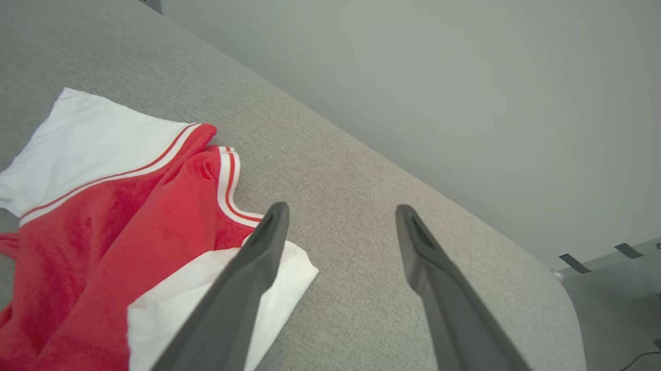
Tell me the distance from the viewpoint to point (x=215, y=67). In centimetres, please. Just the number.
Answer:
34.1
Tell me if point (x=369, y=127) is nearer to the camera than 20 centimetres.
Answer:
no
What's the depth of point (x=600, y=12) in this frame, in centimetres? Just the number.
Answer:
28.2
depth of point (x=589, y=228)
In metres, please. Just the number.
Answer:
0.439
